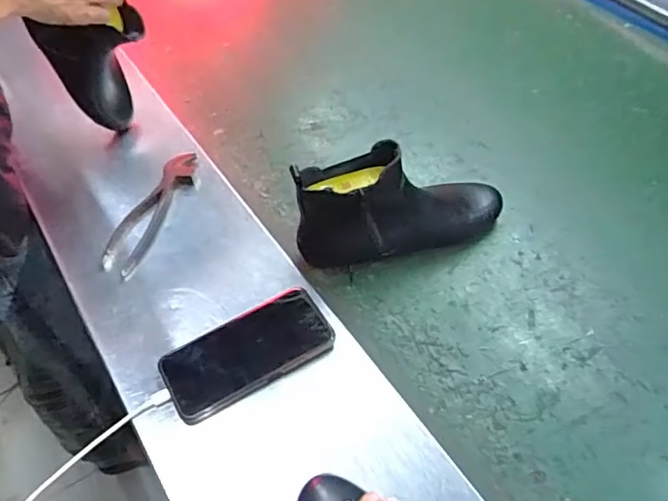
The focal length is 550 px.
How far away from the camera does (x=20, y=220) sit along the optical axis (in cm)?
68.5

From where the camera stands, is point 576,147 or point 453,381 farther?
point 576,147

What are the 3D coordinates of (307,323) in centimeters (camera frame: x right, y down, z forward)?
(-2.8, 7.7, 56.1)

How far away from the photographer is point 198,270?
64.6 cm

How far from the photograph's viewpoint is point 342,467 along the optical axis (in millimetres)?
493

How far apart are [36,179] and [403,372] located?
1.764 ft

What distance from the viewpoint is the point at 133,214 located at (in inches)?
26.69

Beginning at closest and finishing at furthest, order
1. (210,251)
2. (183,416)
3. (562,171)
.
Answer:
(183,416) < (210,251) < (562,171)

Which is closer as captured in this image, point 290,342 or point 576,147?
point 290,342

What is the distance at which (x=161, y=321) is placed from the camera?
598mm

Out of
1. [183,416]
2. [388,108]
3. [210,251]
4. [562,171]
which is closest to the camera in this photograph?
[183,416]

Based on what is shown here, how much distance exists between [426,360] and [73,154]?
1.776 feet

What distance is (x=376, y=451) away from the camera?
49.9 centimetres

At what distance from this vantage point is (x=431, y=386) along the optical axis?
56.8 cm

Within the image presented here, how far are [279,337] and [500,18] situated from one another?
820mm

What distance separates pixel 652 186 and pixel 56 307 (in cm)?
83.4

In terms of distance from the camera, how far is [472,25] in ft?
3.642

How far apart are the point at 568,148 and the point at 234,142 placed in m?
0.482

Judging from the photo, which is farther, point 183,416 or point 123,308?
point 123,308

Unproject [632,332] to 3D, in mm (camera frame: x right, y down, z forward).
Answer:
(322, 92, 611)

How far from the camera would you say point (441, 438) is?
533 mm

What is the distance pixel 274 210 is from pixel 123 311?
0.758ft

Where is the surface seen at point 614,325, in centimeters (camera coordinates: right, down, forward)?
(30.6, 8.5, 61.7)
